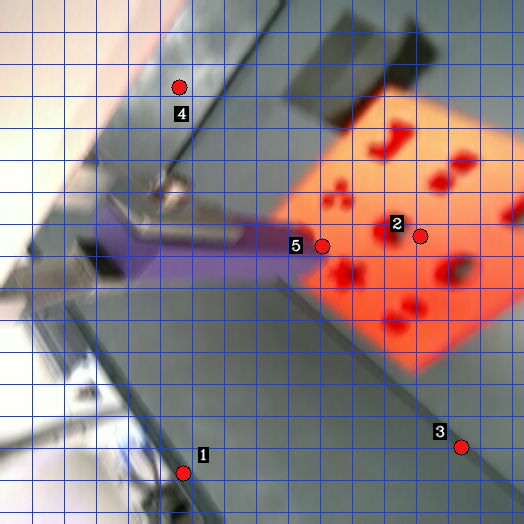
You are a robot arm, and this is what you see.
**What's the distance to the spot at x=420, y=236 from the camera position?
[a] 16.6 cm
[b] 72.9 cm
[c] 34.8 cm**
c

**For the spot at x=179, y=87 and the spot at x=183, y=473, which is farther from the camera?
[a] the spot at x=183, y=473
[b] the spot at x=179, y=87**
b

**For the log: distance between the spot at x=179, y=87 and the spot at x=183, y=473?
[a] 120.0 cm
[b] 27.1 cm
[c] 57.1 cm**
c

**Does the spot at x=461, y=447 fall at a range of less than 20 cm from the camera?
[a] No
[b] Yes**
a

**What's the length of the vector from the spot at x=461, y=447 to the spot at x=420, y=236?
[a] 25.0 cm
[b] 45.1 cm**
a

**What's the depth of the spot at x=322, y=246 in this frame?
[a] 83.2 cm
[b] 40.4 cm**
b

